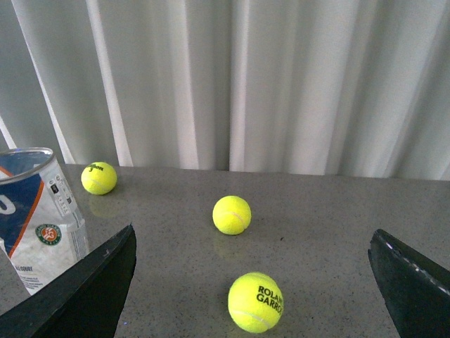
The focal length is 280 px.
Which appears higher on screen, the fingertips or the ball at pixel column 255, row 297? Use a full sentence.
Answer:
In the image, the fingertips appear higher than the ball at pixel column 255, row 297.
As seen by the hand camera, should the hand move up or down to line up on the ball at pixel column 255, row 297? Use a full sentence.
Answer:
To aim directly at the ball at pixel column 255, row 297, the end effector must shift, in its own camera frame, down.
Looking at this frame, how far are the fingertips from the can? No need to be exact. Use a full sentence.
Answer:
The distance from the fingertips to the can is 9 inches.
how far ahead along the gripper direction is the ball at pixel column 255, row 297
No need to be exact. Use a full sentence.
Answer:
Along the gripper's pointing direction, the ball at pixel column 255, row 297 lies ahead of the fingertips by 5 inches.
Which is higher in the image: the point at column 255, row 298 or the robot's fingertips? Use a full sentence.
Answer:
The robot's fingertips are higher in the image.
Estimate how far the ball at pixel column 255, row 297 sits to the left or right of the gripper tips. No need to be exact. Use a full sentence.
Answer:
Centering the tool tip on the ball at pixel column 255, row 297 calls for a sideways translation of 1 inch right.
